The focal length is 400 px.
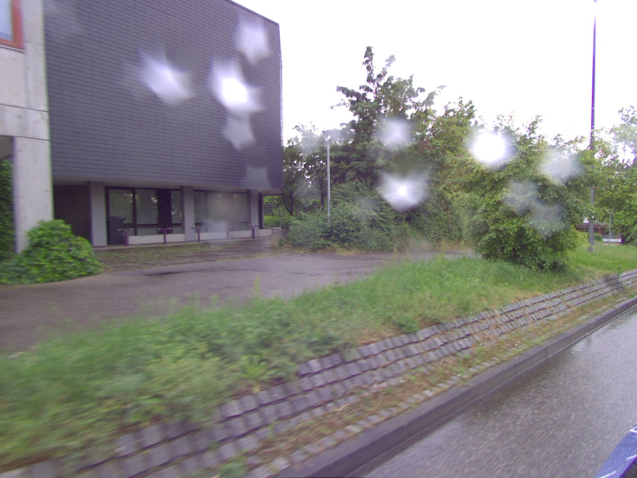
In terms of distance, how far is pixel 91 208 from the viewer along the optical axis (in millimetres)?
14963

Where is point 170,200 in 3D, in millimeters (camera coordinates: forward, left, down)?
(19758, 7320, -1819)

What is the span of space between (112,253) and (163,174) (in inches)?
160

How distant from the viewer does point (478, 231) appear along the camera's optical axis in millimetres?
9811

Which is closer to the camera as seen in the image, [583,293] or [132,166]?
[583,293]

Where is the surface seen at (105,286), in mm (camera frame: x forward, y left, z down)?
(6607, 3521, 747)

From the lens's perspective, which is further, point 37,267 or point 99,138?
point 99,138

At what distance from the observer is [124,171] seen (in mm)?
13966

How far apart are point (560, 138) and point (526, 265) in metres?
3.08

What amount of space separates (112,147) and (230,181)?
192 inches

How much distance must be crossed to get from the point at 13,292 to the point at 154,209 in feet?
46.1

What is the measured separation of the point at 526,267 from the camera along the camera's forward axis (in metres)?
7.76

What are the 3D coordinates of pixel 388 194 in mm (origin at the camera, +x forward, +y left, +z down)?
(15058, -2692, -1631)

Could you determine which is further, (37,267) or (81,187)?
(81,187)

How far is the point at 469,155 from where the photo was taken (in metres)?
9.58

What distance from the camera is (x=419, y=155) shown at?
1568 centimetres

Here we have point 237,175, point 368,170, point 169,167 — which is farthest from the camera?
point 237,175

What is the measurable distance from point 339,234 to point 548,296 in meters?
7.32

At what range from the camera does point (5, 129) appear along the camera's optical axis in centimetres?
690

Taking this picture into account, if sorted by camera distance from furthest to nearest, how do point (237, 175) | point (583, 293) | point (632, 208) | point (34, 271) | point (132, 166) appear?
1. point (632, 208)
2. point (237, 175)
3. point (132, 166)
4. point (583, 293)
5. point (34, 271)

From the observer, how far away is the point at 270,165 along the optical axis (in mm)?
19029

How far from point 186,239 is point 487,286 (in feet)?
48.0

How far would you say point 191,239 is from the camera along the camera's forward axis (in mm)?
18089
